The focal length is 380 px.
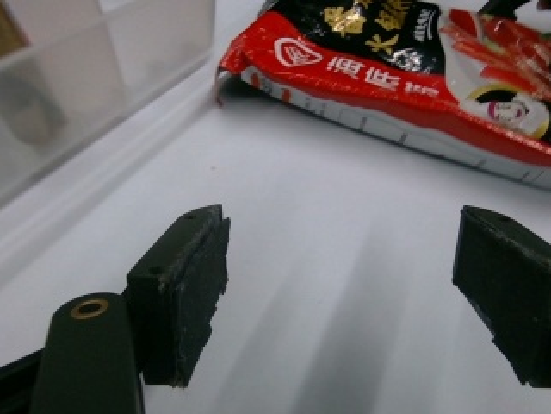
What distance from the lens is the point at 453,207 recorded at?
175 mm

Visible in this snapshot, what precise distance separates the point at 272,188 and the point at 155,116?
0.247 feet

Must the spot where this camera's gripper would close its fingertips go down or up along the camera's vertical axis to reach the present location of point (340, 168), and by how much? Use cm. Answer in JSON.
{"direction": "up", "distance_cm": 2.7}

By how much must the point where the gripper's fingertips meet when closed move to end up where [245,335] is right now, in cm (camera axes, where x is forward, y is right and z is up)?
(1.8, -3.0, -3.7)

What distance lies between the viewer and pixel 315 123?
0.673 feet

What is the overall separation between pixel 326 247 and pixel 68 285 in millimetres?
96

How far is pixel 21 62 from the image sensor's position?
129mm

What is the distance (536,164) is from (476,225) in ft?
0.383

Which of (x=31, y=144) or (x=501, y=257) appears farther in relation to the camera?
(x=31, y=144)

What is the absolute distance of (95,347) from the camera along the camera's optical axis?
59 mm

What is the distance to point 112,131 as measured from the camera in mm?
188

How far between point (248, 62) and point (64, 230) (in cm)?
11.5

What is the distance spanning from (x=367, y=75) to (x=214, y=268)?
5.81 inches

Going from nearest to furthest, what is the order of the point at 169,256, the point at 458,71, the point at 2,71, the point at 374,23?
the point at 169,256 → the point at 2,71 → the point at 458,71 → the point at 374,23

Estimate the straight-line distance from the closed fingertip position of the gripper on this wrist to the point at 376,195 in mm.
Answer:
71

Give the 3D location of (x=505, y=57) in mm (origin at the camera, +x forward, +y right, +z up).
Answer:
(203, 132, 86)

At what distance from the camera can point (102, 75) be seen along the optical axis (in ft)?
0.531

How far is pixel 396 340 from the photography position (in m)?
0.132

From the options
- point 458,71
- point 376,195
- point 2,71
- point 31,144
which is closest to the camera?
point 2,71

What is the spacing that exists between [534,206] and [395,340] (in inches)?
4.41

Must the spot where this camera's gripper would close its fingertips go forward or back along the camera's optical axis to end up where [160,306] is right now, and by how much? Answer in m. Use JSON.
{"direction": "back", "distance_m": 0.044}

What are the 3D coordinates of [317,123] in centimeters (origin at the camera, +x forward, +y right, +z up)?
(20.5, 2.4, 4.6)

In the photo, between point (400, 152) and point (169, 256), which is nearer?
point (169, 256)

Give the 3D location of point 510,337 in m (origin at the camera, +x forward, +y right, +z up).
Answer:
(0.075, 0.050, -0.028)

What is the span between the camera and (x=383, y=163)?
7.48 inches

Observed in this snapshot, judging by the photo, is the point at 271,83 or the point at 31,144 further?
the point at 271,83

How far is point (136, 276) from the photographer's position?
68 mm
